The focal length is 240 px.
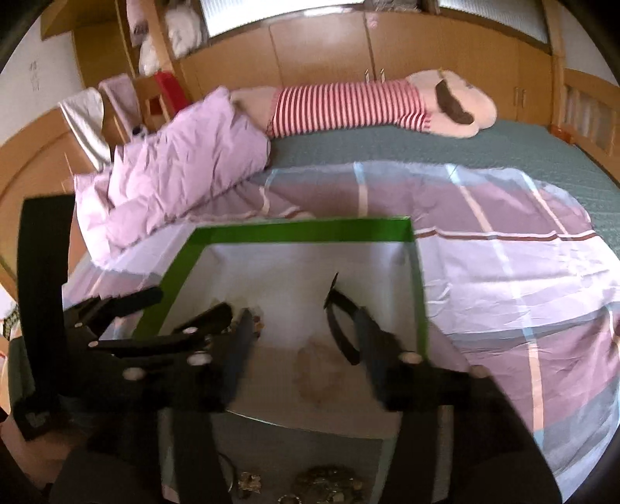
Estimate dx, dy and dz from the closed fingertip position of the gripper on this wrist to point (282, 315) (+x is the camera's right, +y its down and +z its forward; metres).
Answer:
(-0.028, 0.035, 0.133)

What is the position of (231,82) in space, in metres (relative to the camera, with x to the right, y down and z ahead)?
(-0.327, -0.741, 0.813)

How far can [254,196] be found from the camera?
469mm

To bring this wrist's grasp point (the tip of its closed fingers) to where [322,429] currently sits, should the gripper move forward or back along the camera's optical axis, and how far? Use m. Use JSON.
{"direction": "forward", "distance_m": 0.037}

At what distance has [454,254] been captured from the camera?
27.1 cm

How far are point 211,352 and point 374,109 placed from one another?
794 mm

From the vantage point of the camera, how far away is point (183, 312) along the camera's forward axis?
265 millimetres

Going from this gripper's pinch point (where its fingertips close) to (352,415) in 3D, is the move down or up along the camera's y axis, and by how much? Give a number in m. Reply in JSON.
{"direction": "down", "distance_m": 0.105}

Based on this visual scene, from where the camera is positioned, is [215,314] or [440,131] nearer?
[215,314]

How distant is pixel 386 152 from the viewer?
52.9 cm

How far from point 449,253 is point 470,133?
525 millimetres

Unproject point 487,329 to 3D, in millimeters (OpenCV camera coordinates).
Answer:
(193, 83, 191)

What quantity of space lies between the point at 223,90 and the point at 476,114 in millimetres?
774

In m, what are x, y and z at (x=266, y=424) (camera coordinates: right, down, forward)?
(-0.038, 0.161, 0.178)

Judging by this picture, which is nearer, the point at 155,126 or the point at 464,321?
the point at 464,321

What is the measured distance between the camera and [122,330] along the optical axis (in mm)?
274

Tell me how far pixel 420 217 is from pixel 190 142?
509mm

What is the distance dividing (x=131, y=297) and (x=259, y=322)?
0.470 ft

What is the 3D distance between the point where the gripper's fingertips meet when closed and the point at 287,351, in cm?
12.0

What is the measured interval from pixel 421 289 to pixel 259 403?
0.590 ft

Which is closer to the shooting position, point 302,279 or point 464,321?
point 464,321

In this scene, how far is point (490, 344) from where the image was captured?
178 mm

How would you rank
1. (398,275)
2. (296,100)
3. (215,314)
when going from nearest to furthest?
(215,314) < (398,275) < (296,100)

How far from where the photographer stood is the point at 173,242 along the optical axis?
1.392 feet

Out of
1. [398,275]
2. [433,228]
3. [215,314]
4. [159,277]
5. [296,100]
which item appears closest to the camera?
[215,314]

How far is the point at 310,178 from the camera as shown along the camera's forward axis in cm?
47.9

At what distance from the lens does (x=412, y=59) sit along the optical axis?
65.4cm
